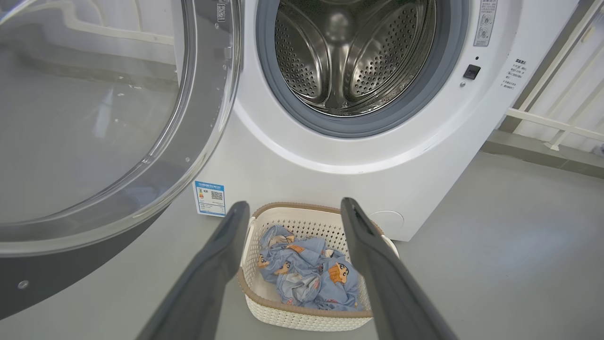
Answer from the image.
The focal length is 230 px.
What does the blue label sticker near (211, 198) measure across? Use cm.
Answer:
6.8 centimetres
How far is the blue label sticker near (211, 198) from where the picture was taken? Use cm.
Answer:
53.7 centimetres
